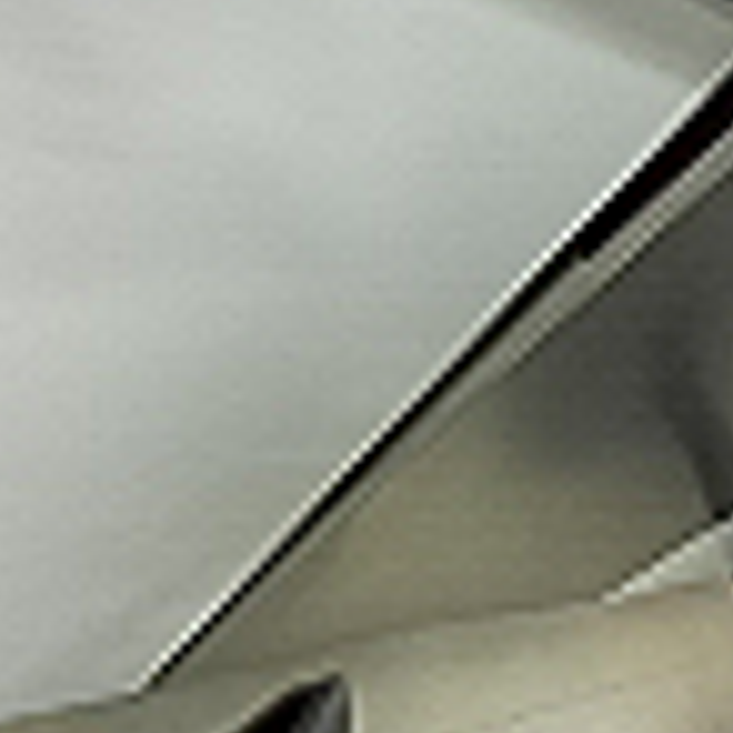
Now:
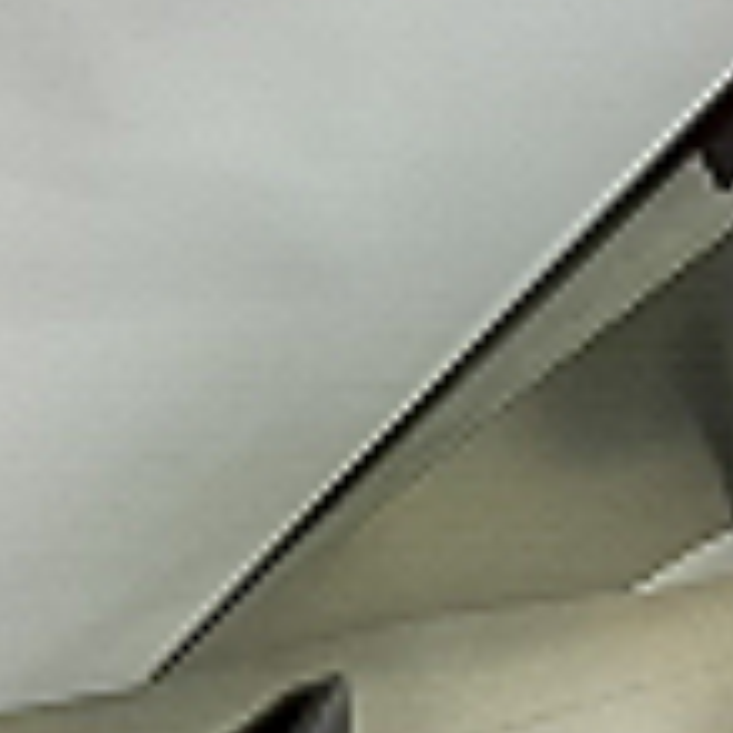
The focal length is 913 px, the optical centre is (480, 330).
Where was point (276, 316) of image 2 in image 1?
[234, 392]
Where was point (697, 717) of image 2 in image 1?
[674, 716]
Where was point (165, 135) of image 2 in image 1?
[129, 272]
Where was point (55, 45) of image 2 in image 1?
[38, 220]
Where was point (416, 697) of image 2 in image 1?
[402, 699]
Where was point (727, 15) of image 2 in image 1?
[594, 154]
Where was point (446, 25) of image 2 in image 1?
[352, 181]
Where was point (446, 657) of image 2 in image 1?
[431, 661]
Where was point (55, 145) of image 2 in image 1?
[41, 285]
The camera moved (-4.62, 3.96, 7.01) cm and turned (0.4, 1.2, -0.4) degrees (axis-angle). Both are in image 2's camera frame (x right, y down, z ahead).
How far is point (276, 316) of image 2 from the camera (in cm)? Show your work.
Same point in image 1: (234, 392)
Lens distortion: small
With the camera's turn undone = (234, 392) rotated by (-0.4, -1.2, 0.4) degrees = (213, 397)
Parallax in y = 397 - 316 = 81 px
Pixels from centre = 397 - 330 = 67 px
Depth = (focal length · move down - pixels from centre · move ahead) / parallax = (913 · 3.96 - 67 · 7.01) / 81 = (3615.48 - 469.67) / 81 = 3145.81 / 81 = 38.8 cm
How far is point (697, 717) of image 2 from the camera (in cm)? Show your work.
Same point in image 1: (674, 716)
Lens distortion: small
With the camera's turn undone = (674, 716) rotated by (-0.4, -1.2, 0.4) degrees = (652, 723)
Parallax in x = 652 - 697 = -45 px
Pixels from centre = 652 - 480 = 172 px
Depth = (focal length · move right - pixels from centre · move ahead) / parallax = (913 · (-4.62) - 172 · 7.01) / (-45) = (-4218.06 - 1205.72) / (-45) = -5423.78 / (-45) = 120.5 cm
